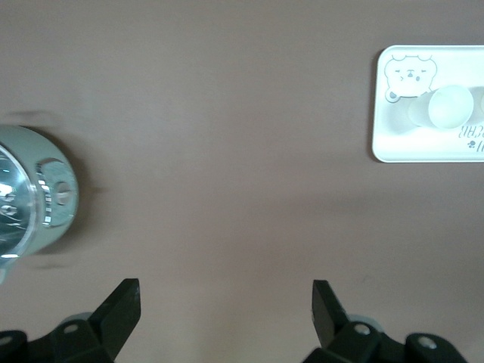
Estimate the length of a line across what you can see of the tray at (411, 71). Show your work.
True span ≈ 22.1 cm
Edge pixels: (428, 46), (428, 161)
Span in pixels = 161 - 46 = 115 px
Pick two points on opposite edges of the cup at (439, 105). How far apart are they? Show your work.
True span ≈ 7.1 cm
Edge pixels: (434, 90), (448, 129)
Span in pixels = √((448 - 434)² + (129 - 90)²) = 41 px
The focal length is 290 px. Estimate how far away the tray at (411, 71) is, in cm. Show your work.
Distance = focal length · true span / span in pixels = 290 · 22.1 / 115 = 55.7 cm
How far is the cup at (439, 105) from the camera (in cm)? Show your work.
Distance = focal length · true span / span in pixels = 290 · 7.1 / 41 = 50.2 cm
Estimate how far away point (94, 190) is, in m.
0.595
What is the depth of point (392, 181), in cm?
60.1
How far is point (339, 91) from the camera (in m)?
0.571
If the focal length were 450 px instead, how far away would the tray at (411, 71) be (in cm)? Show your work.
Distance = focal length · true span / span in pixels = 450 · 22.1 / 115 = 86.5 cm
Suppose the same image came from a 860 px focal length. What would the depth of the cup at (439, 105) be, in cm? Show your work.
Distance = focal length · true span / span in pixels = 860 · 7.1 / 41 = 148.9 cm
